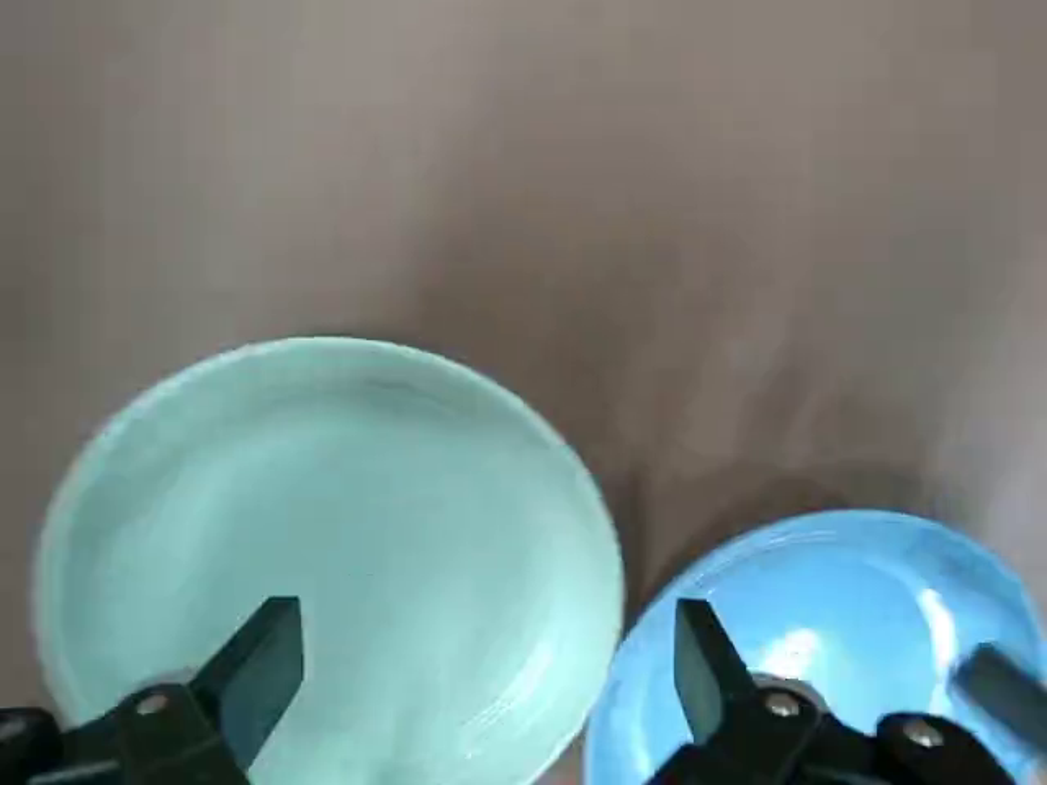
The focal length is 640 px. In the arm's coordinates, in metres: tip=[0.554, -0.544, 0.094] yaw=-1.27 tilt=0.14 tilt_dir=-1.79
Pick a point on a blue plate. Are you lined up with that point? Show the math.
Blue plate: at (862, 604)
Where the gripper would land: (480, 488)
Error right in the image ≈ 0.158 m
Error up in the image ≈ -0.055 m
Image right, in the arm's axes = (cos(yaw), sin(yaw)) = (cos(-1.27), sin(-1.27)) = (0.296, -0.955)
Image up, in the arm's axes = (-sin(yaw), cos(yaw)) = (0.955, 0.296)
Move = error right · image right + error up · image up = 0.158 · (0.296, -0.955) + (-0.055) · (0.955, 0.296) = (-0.006, -0.167) m
New position = tip + move = (0.554, -0.544) + (-0.006, -0.167) = (0.548, -0.711) m
Distance to move = √((-0.006)² + (-0.167)²) = 0.167 m
Lined up (within 0.02 m)? 0.167 ≥ 0.02, so no
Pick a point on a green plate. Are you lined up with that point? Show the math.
Green plate: at (365, 478)
Where the gripper would land: (480, 488)
Error right in the image ≈ -0.042 m
Error up in the image ≈ 0.005 m
Image right, in the arm's axes = (cos(yaw), sin(yaw)) = (cos(-1.27), sin(-1.27)) = (0.296, -0.955)
Image up, in the arm's axes = (-sin(yaw), cos(yaw)) = (0.955, 0.296)
Move = error right · image right + error up · image up = -0.042 · (0.296, -0.955) + 0.005 · (0.955, 0.296) = (-0.008, 0.042) m
New position = tip + move = (0.554, -0.544) + (-0.008, 0.042) = (0.546, -0.502) m
Distance to move = √((-0.008)² + 0.042²) = 0.043 m
Lined up (within 0.02 m)? 0.043 ≥ 0.02, so no
